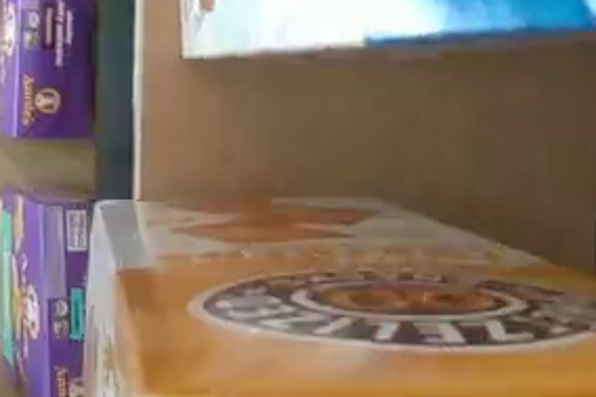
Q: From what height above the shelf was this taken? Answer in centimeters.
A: 34.1 cm
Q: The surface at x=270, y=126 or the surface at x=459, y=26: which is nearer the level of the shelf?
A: the surface at x=270, y=126
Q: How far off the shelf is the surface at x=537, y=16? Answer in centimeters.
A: 19.2 cm
